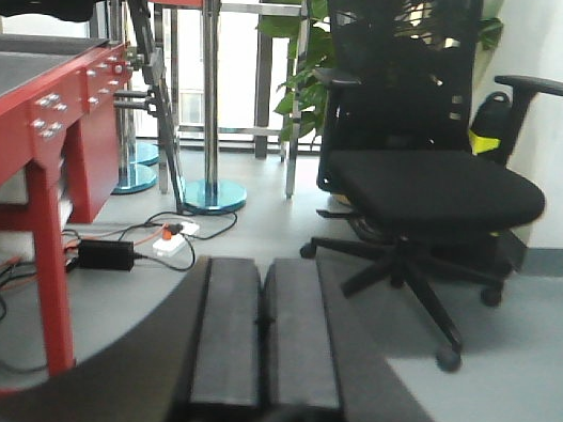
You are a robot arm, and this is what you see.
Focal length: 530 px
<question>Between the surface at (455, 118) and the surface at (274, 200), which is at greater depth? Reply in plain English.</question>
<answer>Of the surface at (455, 118) and the surface at (274, 200), the more distant from the viewpoint is the surface at (274, 200).</answer>
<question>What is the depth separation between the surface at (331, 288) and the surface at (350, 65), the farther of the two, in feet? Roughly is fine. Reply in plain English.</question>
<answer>The camera's distance to the surface at (350, 65) is greater than its distance to the surface at (331, 288) by 5ft.</answer>
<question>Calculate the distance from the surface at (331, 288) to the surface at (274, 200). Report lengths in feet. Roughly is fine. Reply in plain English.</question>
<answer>Measured point to point, the surface at (331, 288) and the surface at (274, 200) are 7ft apart.</answer>
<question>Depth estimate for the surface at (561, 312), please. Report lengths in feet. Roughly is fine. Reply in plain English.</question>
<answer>The surface at (561, 312) is at a depth of 6ft.</answer>
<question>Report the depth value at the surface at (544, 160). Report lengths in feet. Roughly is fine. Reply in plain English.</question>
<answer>As far as I can tell, the surface at (544, 160) is 6ft from the camera.</answer>
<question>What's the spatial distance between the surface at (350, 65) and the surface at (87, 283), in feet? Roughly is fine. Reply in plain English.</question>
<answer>From the surface at (350, 65) to the surface at (87, 283) it is 4ft.</answer>
